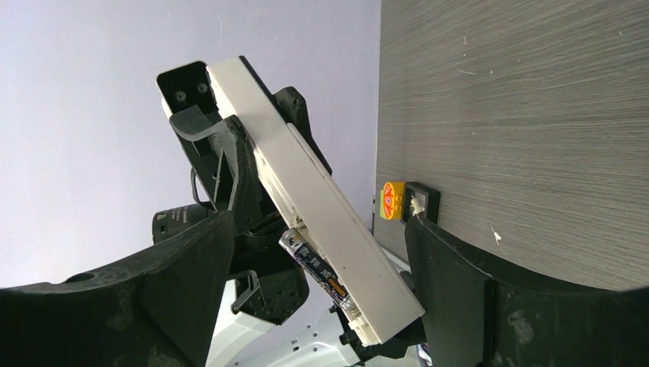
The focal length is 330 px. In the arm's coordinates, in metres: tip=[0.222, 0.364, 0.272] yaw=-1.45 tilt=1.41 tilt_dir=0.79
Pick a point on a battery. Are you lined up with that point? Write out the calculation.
Battery: at (294, 242)
Where the gripper would land if lowered vertically: (319, 222)
Error right in the picture ≈ 0.004 m
Error up in the picture ≈ -0.009 m
Picture right, in the arm's axes = (cos(yaw), sin(yaw)) = (cos(-1.45), sin(-1.45)) = (0.121, -0.993)
Picture up, in the arm's axes = (-sin(yaw), cos(yaw)) = (0.993, 0.121)
Move = error right × picture right + error up × picture up = 0.004 × (0.121, -0.993) + (-0.009) × (0.993, 0.121) = (-0.008, -0.005) m
New position = tip + move = (0.222, 0.364) + (-0.008, -0.005) = (0.214, 0.359) m
Length of the move = √((-0.008)² + (-0.005)²) = 0.009 m
Lined up (within 0.02 m)? 0.009 < 0.02, so yes
